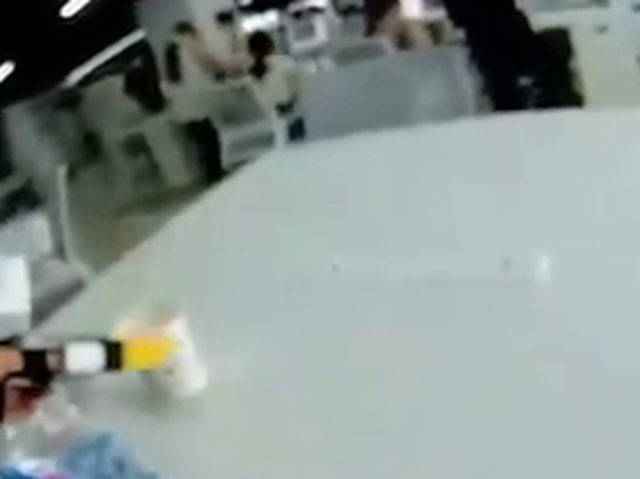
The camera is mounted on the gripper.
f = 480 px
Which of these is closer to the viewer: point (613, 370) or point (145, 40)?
point (613, 370)
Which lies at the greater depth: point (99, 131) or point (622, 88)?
point (99, 131)
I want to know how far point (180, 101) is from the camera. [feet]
11.4 ft
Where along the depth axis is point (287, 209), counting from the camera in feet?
2.6 ft
